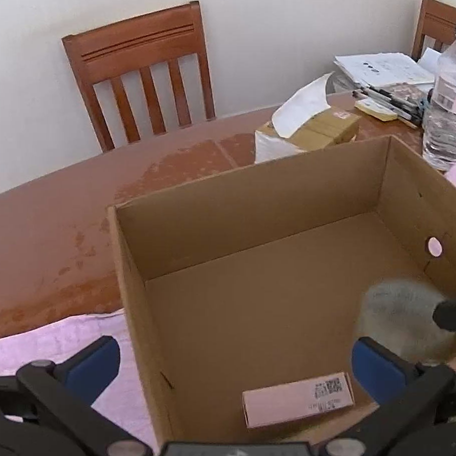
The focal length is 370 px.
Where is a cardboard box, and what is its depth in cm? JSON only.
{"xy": [244, 271], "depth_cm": 37.9}
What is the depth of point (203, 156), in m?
0.542
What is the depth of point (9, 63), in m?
0.782
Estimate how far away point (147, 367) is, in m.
0.210
